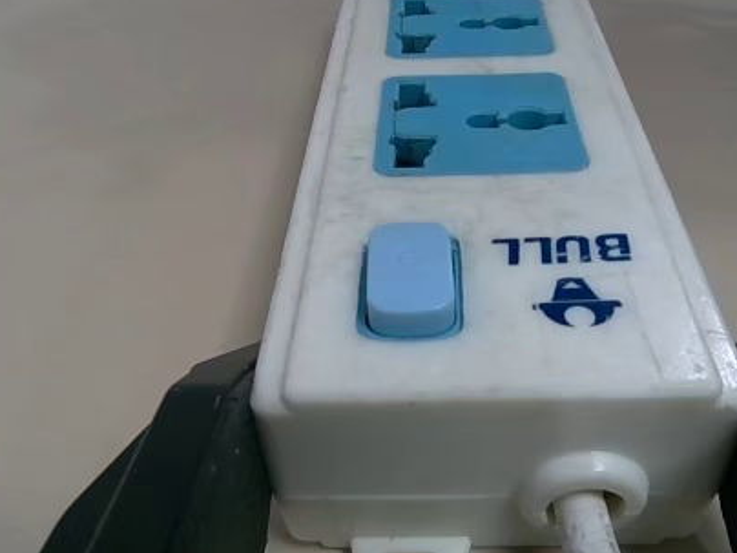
How far should the jaws open to grab the pale blue switch at 411,278? [cm] Just the number.
1.2
Work out how far the pale blue switch at 411,278 is from the camera's viewpoint. [cm] Just the number.
8.7
